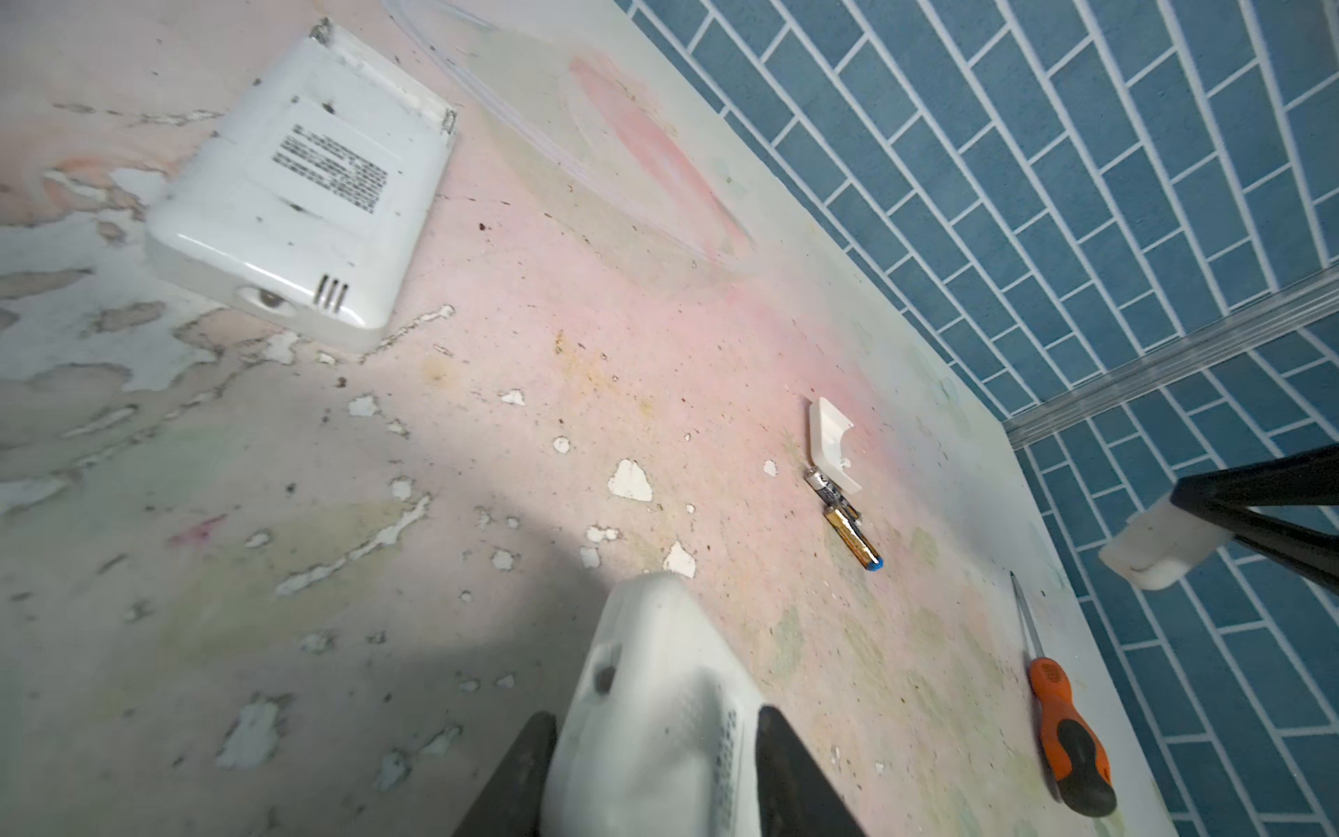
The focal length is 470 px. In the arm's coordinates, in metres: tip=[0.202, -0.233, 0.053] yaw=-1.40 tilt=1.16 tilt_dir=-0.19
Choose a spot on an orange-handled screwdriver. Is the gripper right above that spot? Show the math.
Orange-handled screwdriver: at (1076, 757)
Going straight down, the gripper lands at: (530, 743)
Offset right in the picture ≈ 0.364 m
Offset up in the picture ≈ -0.001 m
Picture right, in the arm's axes = (cos(yaw), sin(yaw)) = (cos(-1.40), sin(-1.40)) = (0.170, -0.985)
Picture up, in the arm's axes = (-sin(yaw), cos(yaw)) = (0.985, 0.170)
Move = offset right × picture right + offset up × picture up = 0.364 × (0.170, -0.985) + (-0.001) × (0.985, 0.170) = (0.061, -0.359) m
New position = tip + move = (0.202, -0.233) + (0.061, -0.359) = (0.263, -0.592) m
Distance to move = √(0.061² + (-0.359)²) = 0.364 m
Lined up (within 0.02 m)? 0.364 ≥ 0.02, so no
